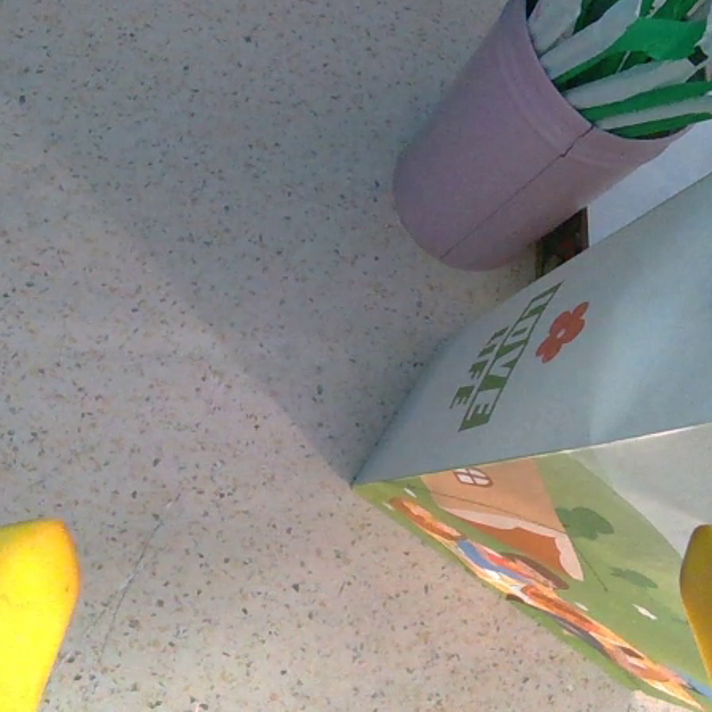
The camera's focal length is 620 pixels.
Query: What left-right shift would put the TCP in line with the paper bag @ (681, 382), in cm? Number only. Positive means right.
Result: +7.0
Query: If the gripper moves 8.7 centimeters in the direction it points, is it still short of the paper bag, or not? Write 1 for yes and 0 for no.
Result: 0
